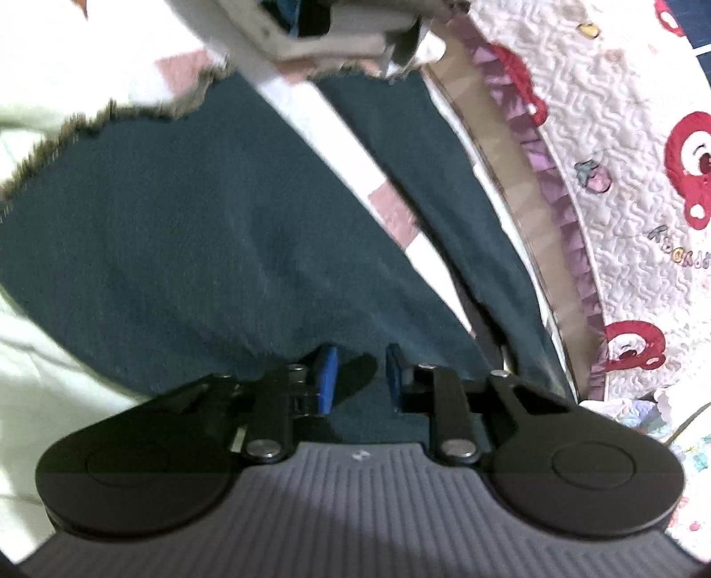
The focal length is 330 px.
- Tell me how far into the scene point x=530, y=311 sits, measured from the camera. [inches] A rough figure will do.
- about 20in
- Tell me how far into the scene point x=264, y=422 sits, measured from the camera. [inches] A rough figure will do.
- about 3in
- Tell me how far into the scene point x=584, y=177 sits, measured from the camera. [inches] A rough figure will do.
- about 19in
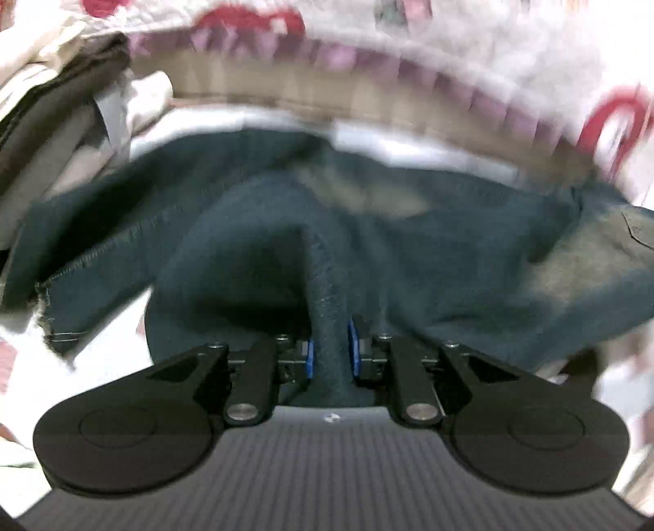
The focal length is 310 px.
- Tell me how far into the scene point x=343, y=72 sits, measured from the camera. [inches] A rough figure will do.
- about 15in
- Tell me how far into the scene point x=432, y=467 sits, measured from the camera. [inches] A rough figure will do.
- about 2in
- Tell me how far into the scene point x=576, y=154 sits, measured from the camera. [inches] A rough figure will do.
- about 15in
